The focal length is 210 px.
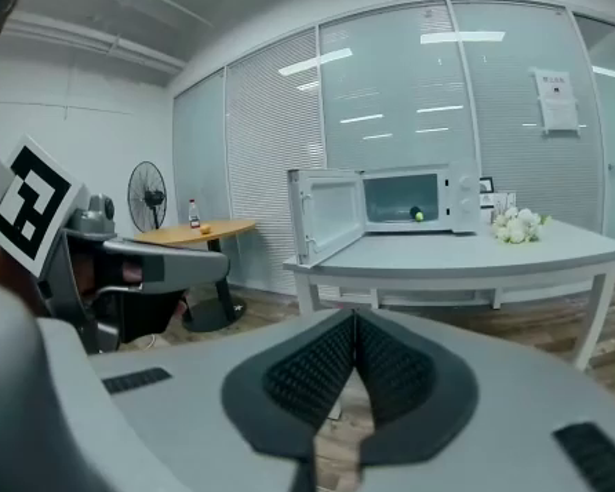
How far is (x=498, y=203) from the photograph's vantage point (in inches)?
23.18

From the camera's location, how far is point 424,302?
1407 millimetres

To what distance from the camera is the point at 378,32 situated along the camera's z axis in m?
0.964

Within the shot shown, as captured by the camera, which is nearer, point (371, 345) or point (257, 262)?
point (371, 345)

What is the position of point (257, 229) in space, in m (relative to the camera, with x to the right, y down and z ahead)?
(-0.477, -0.149, 1.996)

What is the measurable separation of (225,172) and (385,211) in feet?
5.871

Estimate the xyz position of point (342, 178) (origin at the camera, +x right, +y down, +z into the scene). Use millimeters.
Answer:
(107, -212, 624)

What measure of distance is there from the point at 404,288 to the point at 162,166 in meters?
3.049

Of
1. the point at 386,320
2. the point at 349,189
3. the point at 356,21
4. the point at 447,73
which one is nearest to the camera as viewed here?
the point at 386,320

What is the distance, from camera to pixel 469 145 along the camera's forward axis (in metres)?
0.951

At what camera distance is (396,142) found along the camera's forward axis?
117.9cm

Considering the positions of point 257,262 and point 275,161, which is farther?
point 257,262

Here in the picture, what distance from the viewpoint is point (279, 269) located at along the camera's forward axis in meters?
1.996

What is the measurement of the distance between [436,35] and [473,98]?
1.817 feet

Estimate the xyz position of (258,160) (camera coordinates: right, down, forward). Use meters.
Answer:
(-0.459, -0.744, 1.775)

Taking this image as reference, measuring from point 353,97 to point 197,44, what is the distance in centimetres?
236.1

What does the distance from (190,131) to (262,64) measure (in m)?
1.209

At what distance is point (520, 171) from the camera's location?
82.9 cm

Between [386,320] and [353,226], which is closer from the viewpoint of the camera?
[386,320]

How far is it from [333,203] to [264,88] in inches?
64.99

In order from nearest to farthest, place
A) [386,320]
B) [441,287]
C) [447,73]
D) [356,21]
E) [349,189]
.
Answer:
1. [386,320]
2. [441,287]
3. [349,189]
4. [447,73]
5. [356,21]

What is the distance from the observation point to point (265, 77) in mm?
1521

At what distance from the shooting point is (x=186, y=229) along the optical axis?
163.0 centimetres
